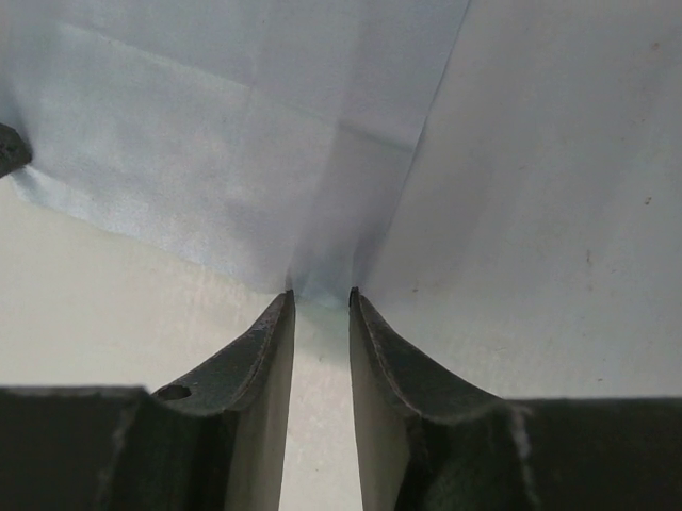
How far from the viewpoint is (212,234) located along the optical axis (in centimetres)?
15.5

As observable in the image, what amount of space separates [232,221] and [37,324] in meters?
0.095

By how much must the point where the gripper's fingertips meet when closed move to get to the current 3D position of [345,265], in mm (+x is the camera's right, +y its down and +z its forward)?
(8, -14, 1)

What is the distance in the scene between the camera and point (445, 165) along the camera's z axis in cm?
13.8

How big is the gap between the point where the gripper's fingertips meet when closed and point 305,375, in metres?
0.030

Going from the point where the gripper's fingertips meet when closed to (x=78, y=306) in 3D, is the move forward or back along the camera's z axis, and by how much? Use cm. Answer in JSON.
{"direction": "forward", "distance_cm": 2.2}

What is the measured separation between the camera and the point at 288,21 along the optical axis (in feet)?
0.441

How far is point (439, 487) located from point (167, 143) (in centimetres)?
13.4

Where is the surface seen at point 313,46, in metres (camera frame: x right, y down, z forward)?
(-0.008, -0.062, 0.135)

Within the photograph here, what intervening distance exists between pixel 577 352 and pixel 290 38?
5.15 inches

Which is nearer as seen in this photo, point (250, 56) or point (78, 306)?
point (250, 56)

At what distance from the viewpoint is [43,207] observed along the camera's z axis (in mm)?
163

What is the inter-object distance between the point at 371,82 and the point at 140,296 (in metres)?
0.110

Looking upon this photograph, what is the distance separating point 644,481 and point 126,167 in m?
0.161

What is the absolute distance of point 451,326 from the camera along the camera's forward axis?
15.0 centimetres

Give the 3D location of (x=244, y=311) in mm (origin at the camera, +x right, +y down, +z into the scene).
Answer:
(-34, 20, 161)

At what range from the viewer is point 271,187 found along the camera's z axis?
148 mm

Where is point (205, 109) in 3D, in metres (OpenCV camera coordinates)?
(-0.043, -0.047, 0.145)

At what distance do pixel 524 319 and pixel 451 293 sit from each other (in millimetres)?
24

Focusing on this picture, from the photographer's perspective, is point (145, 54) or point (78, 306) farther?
point (78, 306)

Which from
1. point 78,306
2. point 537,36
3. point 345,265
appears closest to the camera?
point 537,36

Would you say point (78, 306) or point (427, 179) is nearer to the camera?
point (427, 179)

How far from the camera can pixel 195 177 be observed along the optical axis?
5.95 inches

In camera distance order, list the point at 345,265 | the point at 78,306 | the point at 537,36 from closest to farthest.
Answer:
the point at 537,36 < the point at 345,265 < the point at 78,306

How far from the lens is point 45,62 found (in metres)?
0.149

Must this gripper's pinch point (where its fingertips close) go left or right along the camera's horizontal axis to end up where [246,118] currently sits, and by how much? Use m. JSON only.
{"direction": "left", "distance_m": 0.023}

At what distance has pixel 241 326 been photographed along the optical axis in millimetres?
163
